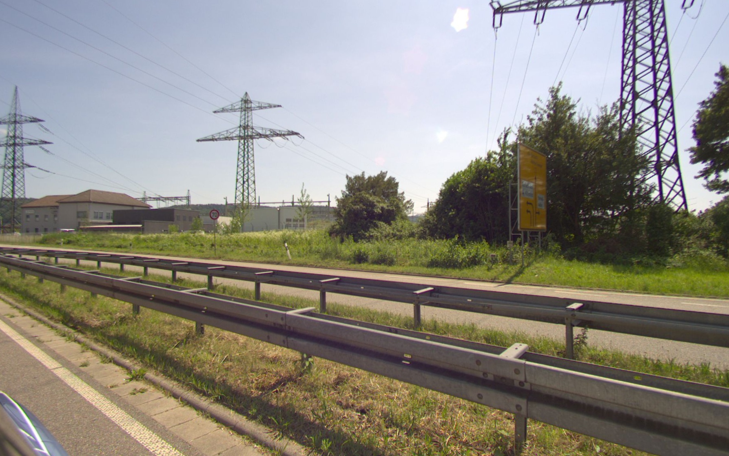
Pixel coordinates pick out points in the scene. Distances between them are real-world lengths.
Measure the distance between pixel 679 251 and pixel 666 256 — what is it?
50 centimetres

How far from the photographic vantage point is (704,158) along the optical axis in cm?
2326

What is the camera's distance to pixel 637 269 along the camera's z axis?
664 inches

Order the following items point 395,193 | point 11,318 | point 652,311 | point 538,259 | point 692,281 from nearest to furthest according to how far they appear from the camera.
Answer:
point 11,318 < point 652,311 < point 692,281 < point 538,259 < point 395,193

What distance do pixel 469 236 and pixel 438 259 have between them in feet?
24.0

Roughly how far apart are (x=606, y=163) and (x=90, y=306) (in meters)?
22.3

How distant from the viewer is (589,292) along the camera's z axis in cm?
1255

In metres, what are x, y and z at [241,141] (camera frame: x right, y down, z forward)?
(-20.11, -13.79, 65.88)

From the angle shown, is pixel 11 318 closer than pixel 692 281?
Yes

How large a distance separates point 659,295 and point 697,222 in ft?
35.4

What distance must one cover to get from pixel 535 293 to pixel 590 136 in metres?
14.8

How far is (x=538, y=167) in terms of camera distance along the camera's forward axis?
705 inches

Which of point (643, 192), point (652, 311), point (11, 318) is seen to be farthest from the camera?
point (643, 192)

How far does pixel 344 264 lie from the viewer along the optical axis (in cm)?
2079

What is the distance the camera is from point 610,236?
69.0 ft

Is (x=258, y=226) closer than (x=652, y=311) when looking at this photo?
No

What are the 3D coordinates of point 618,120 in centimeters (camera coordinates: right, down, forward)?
(1337, -553, 2182)

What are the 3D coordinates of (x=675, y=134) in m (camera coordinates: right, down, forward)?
(19.05, -5.54, 25.46)

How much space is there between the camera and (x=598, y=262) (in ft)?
61.5

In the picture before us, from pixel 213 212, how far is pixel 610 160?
80.3ft

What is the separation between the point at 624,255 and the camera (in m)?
19.4

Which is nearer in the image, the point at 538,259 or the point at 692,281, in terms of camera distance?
the point at 692,281

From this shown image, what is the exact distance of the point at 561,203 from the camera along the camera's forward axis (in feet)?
71.9
